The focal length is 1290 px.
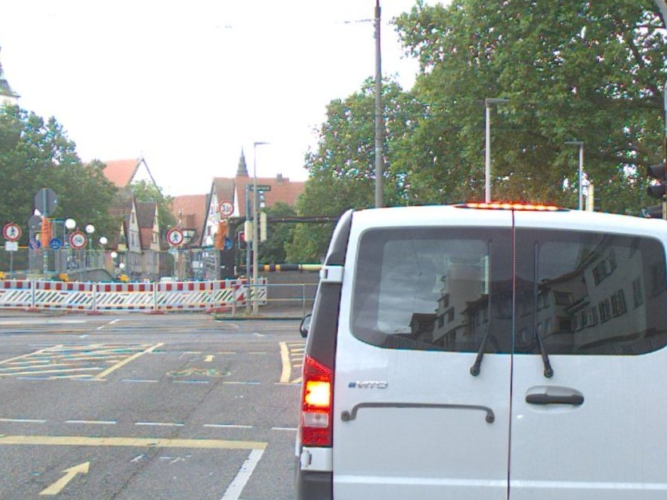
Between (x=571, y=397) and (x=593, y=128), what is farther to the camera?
(x=593, y=128)

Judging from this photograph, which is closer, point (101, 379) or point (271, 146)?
point (101, 379)

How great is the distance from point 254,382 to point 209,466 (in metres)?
7.64

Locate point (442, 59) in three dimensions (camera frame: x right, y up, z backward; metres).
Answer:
(4.08, 6.77, -48.16)

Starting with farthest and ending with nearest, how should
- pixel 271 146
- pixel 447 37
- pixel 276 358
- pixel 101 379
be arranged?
pixel 447 37
pixel 271 146
pixel 276 358
pixel 101 379

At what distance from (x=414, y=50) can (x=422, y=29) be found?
1445 mm

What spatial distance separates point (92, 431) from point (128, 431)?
0.35 meters

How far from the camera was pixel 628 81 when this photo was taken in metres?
40.6

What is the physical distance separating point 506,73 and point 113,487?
3376cm

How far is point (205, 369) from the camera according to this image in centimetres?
2015

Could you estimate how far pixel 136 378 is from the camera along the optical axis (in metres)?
18.4

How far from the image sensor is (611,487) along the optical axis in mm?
5323

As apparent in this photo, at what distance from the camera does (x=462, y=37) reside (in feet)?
149

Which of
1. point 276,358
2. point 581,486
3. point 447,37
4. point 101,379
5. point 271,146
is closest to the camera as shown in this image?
point 581,486

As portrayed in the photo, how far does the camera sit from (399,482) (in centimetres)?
540

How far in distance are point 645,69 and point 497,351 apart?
41686 mm

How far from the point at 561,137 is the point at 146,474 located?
32.6m

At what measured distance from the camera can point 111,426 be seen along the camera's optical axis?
43.2ft

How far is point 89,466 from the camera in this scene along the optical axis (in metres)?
10.6

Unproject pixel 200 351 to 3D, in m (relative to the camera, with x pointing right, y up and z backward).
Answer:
(-2.51, -1.84, -24.81)

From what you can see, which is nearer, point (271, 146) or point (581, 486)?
point (581, 486)

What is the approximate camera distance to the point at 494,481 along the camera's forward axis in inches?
212

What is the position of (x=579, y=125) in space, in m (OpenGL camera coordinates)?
(7.95, 3.86, -41.28)
